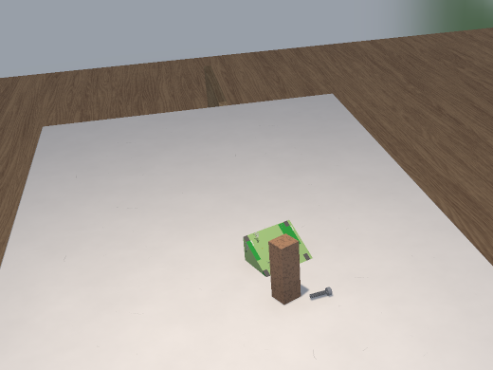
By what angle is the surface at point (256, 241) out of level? 34 degrees.
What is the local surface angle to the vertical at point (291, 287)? 0 degrees.
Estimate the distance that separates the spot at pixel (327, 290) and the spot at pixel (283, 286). 0.054 m.
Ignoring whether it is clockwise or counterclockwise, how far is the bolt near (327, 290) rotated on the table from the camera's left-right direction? 19 degrees.
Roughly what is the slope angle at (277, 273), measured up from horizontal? 90 degrees.
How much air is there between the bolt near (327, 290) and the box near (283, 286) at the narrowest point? 0.010 m.
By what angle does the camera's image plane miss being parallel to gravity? 26 degrees.
